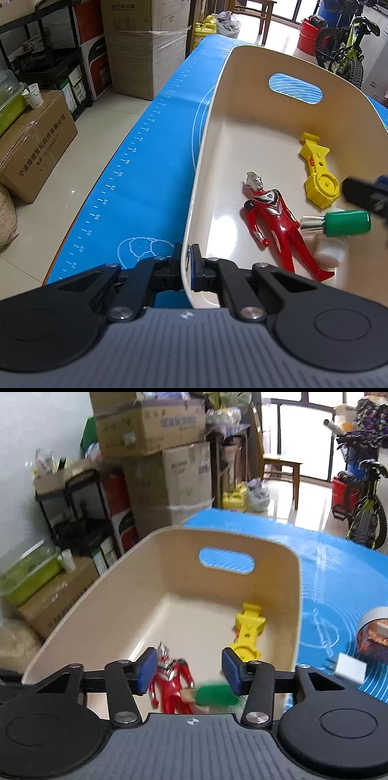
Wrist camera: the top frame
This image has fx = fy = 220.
Compared with the yellow toy at [320, 176], is pixel [113, 14] farther from the camera? Reply YES or NO.

YES.

Does the camera see the white bottle at [329, 254] at a greater distance than pixel [156, 188]? Reply YES or NO.

NO.

Range to pixel [144, 126]?

30 cm.

What's the distance from my viewpoint to pixel [237, 22]?

136 cm.

Work out how far pixel [156, 188] is from the yellow toy at [320, 176].

21 cm.

Please tell me whether pixel [209, 268] or pixel [170, 71] is farther from the camera.

Pixel [170, 71].

Is distance camera to pixel [231, 188] smaller than 60 cm? Reply YES or NO.

YES.

